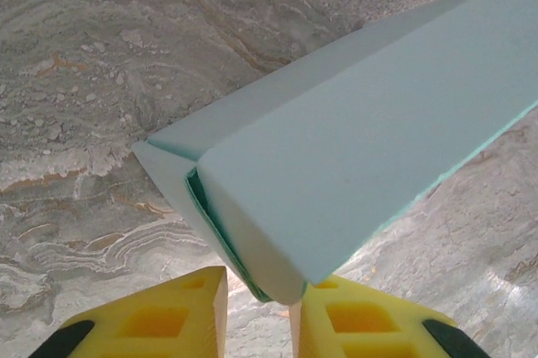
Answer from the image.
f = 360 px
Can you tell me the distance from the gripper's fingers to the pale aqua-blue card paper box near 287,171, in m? Close to 0.04 metres.
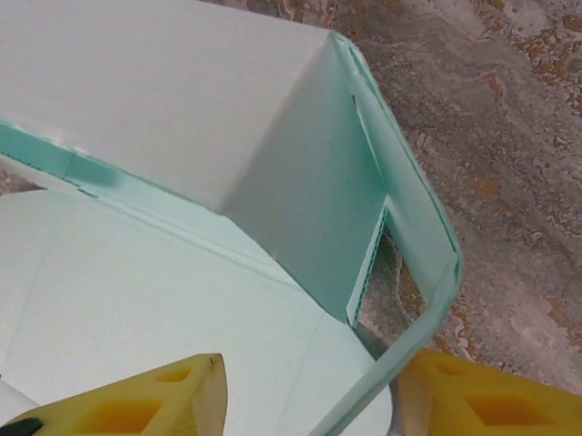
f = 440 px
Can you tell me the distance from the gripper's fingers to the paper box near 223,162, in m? Close to 0.05 metres.
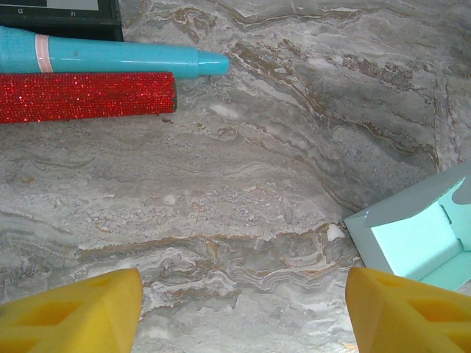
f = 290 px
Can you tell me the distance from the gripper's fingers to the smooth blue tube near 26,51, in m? Close to 0.27 metres.
